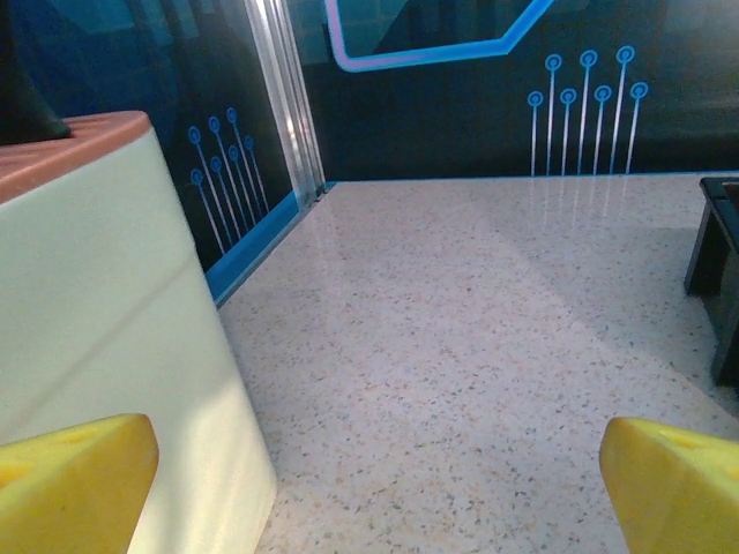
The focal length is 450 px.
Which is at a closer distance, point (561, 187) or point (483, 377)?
point (483, 377)

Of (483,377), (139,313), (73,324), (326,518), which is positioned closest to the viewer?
(73,324)

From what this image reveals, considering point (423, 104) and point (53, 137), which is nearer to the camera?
point (53, 137)

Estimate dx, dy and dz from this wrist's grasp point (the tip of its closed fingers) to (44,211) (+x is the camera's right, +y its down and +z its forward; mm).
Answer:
(-87, -51, 24)

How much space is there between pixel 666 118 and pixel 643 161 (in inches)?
2.05

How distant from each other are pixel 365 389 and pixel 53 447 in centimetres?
24.0

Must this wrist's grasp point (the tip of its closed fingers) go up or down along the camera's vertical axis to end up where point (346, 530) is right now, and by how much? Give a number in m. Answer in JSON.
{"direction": "down", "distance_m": 0.094}

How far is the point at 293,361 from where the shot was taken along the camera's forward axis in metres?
0.339

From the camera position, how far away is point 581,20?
48.7 centimetres

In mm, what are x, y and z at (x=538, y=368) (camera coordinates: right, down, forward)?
(112, 61, 296)

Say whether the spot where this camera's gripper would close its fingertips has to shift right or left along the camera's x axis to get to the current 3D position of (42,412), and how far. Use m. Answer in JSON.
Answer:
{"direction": "left", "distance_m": 0.089}

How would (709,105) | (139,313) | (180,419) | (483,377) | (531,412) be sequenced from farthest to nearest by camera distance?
(709,105) → (483,377) → (531,412) → (180,419) → (139,313)

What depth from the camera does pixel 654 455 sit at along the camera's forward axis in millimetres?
76

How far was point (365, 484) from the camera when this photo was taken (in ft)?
0.806

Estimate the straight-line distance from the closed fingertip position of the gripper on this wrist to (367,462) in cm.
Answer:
17.9

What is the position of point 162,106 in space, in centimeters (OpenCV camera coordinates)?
(-20.0, -16.4, 43.1)

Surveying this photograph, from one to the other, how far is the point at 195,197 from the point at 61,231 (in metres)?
0.381

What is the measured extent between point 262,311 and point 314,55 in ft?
1.250

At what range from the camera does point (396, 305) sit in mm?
379

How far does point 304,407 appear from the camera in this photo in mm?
299

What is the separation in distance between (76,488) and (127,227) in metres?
0.095

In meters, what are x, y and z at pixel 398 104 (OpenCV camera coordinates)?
(0.039, -0.229, 0.598)

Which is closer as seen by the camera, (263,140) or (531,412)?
(531,412)

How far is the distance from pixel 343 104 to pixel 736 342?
52.5 cm

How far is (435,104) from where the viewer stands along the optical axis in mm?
583

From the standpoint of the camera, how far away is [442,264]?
1.379ft

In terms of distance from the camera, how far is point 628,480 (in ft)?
0.273
